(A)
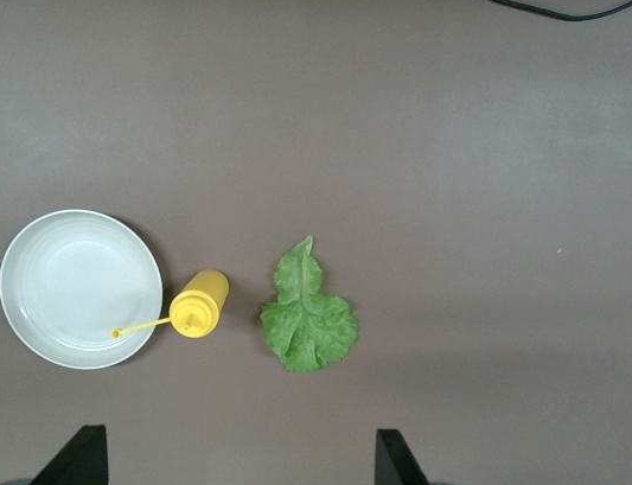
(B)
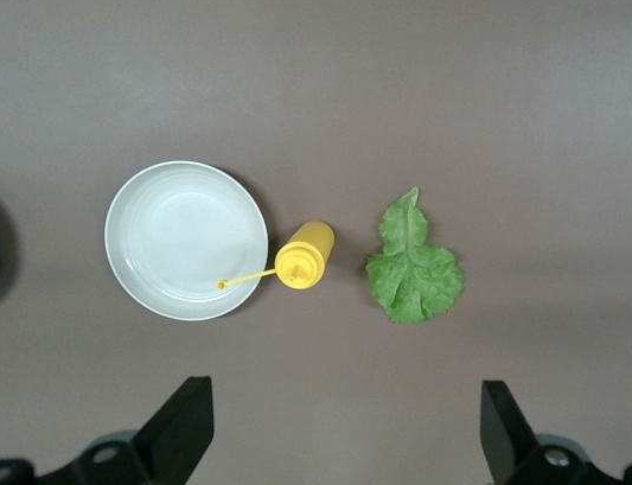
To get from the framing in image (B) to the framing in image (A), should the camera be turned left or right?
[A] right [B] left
[A] right
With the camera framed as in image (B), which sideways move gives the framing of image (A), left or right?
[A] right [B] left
[A] right
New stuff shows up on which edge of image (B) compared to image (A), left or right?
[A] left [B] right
[A] left
